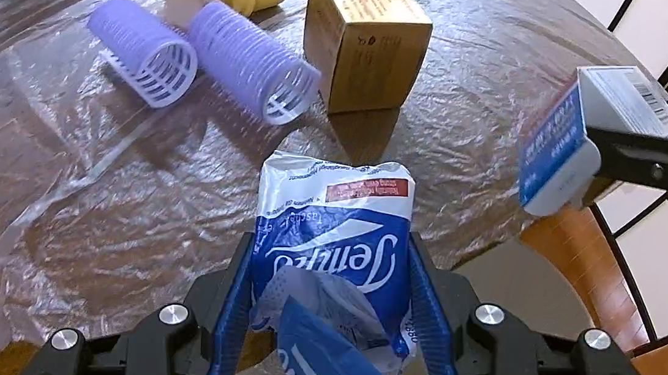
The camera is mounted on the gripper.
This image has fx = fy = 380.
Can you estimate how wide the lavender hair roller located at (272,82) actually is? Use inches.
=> Measured across, the lavender hair roller located at (272,82) comes to 1.4 inches.
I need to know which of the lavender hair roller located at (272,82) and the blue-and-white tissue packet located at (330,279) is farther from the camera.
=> Of the two, the lavender hair roller located at (272,82) and the blue-and-white tissue packet located at (330,279), the farther is the lavender hair roller.
